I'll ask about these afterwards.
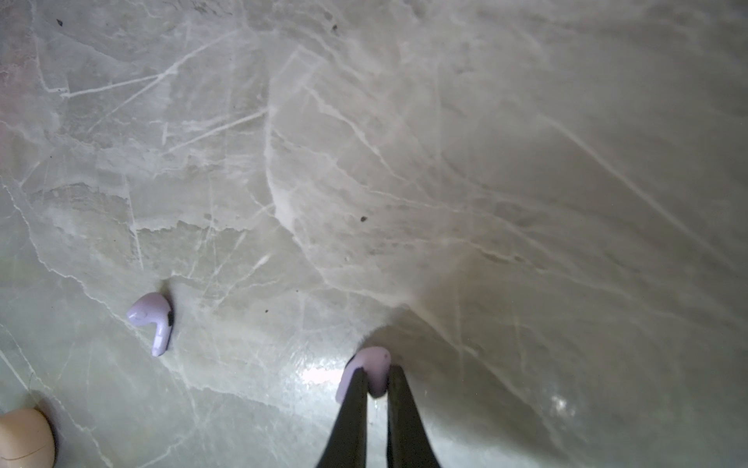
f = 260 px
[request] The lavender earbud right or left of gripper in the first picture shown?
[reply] Left
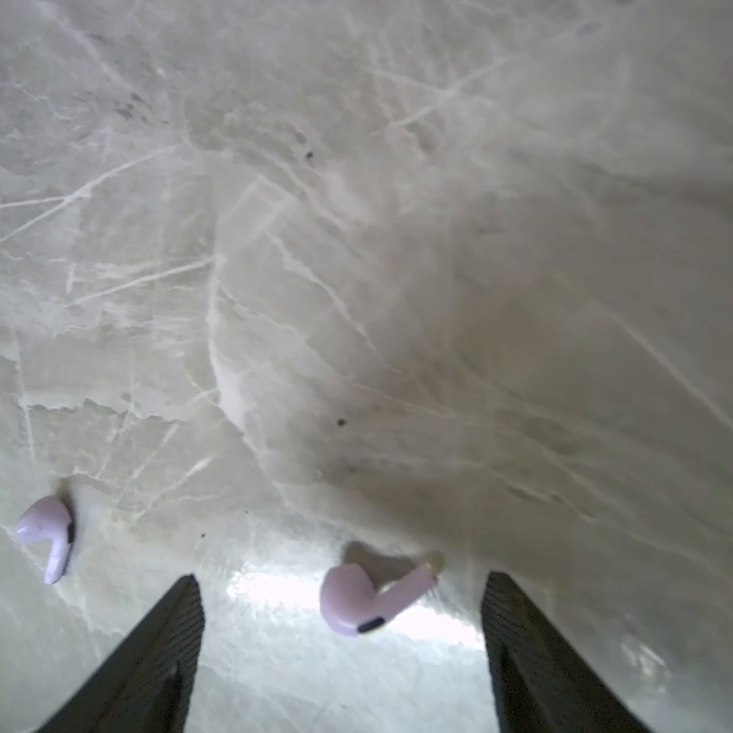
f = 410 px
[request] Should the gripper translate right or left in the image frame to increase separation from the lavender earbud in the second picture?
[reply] Right
